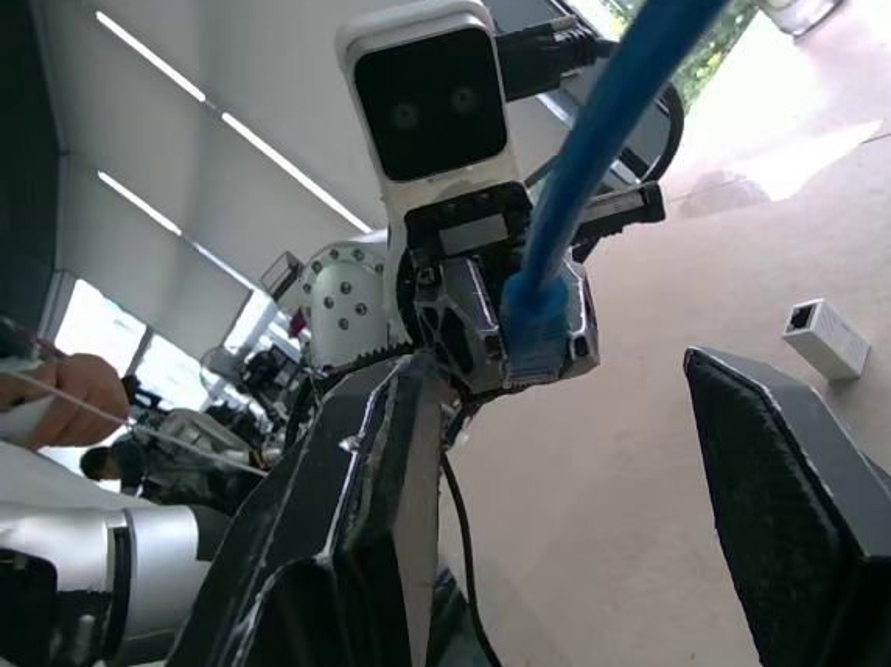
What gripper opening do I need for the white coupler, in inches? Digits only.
0.9
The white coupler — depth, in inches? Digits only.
10.7
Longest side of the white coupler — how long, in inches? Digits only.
1.6
